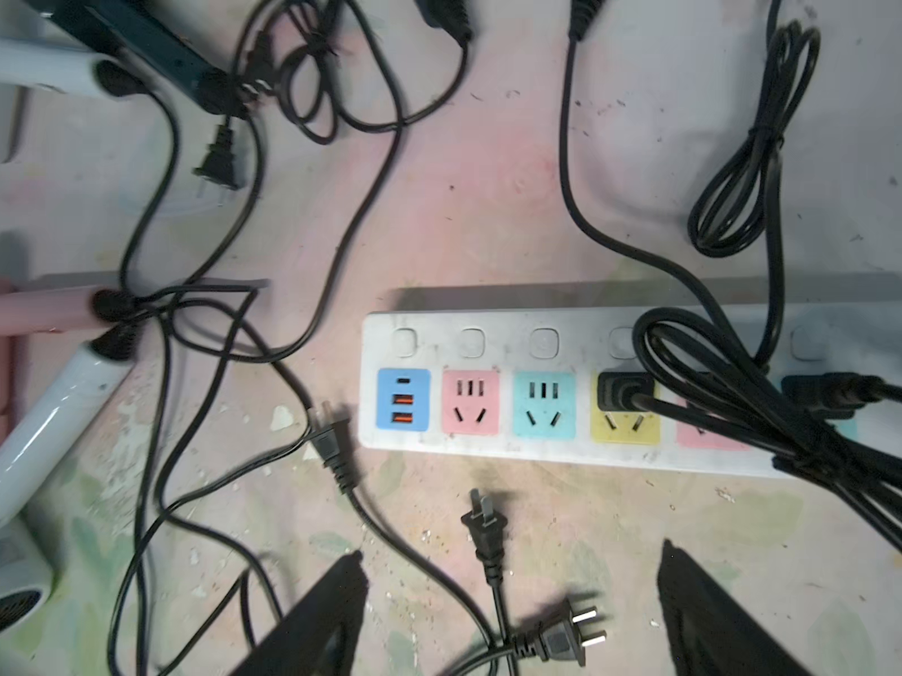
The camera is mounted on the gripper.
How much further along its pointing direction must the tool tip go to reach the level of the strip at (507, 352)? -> Close to 12.6 cm.
